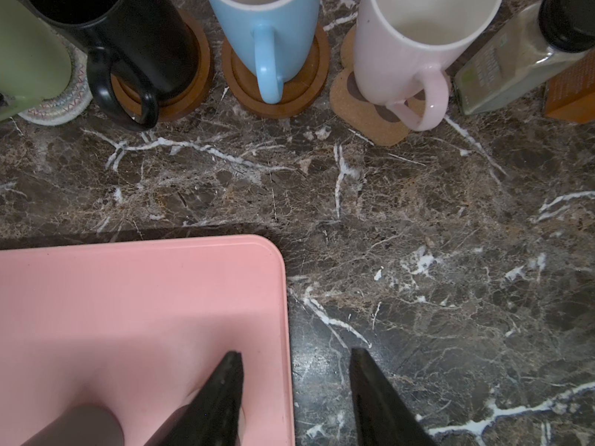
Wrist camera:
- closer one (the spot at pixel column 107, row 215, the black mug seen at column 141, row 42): the black mug seen at column 141, row 42
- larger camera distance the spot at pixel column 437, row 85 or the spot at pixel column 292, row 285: the spot at pixel column 292, row 285
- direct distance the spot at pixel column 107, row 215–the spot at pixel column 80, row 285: 7.4 centimetres
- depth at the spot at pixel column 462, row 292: 25.2 centimetres
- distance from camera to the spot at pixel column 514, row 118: 25.3 centimetres
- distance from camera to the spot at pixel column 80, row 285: 25.9 centimetres
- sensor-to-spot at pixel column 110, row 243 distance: 24.7 centimetres
